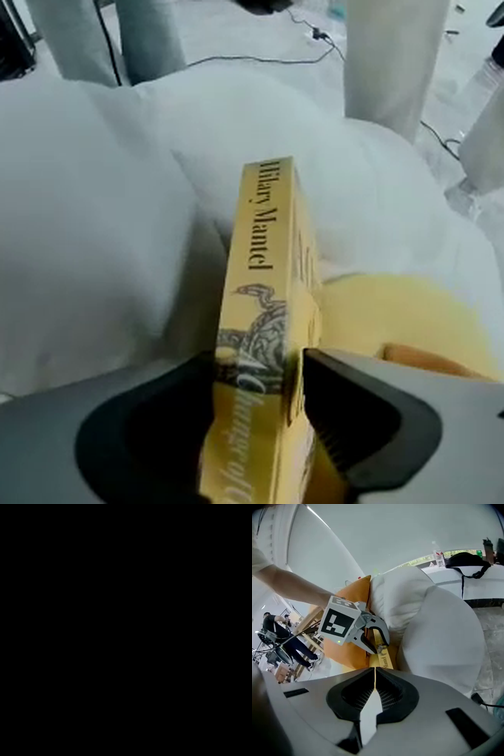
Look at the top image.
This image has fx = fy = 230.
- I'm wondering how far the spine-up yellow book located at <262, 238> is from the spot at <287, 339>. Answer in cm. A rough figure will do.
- Roughly 5 centimetres.
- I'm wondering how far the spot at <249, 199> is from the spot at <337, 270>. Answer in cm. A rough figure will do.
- Roughly 15 centimetres.
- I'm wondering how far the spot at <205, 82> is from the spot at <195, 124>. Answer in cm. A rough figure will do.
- Roughly 5 centimetres.
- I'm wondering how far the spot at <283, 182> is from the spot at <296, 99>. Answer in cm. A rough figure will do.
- Roughly 17 centimetres.
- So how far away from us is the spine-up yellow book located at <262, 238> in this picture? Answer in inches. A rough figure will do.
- Its depth is about 4 inches.
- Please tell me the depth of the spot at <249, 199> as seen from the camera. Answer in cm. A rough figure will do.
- Close to 12 centimetres.
